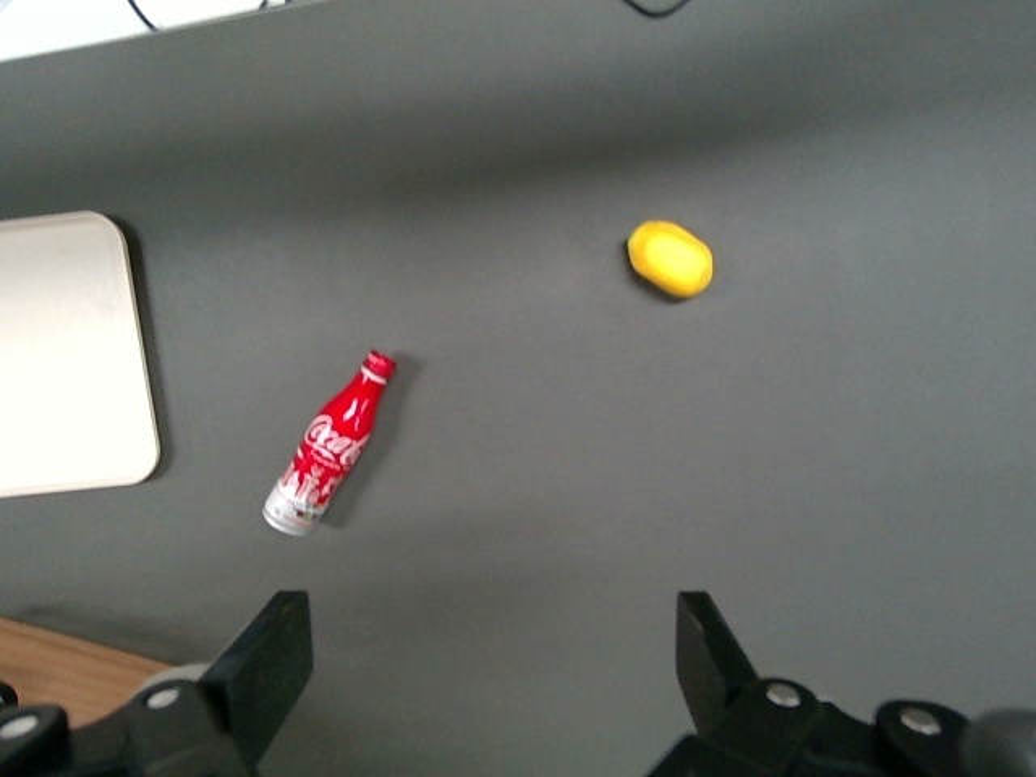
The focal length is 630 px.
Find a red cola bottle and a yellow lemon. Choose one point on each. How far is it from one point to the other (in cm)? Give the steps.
Red cola bottle: at (334, 445), depth ≈ 56.6 cm
Yellow lemon: at (669, 258), depth ≈ 52.6 cm
Difference across the image ≈ 33.6 cm
Depth difference = 56.6 - 52.6 = 4.0 cm
Distance = sqrt(difference across the image^2 + depth difference^2) = sqrt(33.6^2 + 4.0^2) = 33.8 cm
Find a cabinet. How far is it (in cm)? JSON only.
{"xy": [67, 680], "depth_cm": 59.9}
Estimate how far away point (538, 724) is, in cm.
62.2
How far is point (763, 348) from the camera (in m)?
0.571
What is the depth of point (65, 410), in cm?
62.3
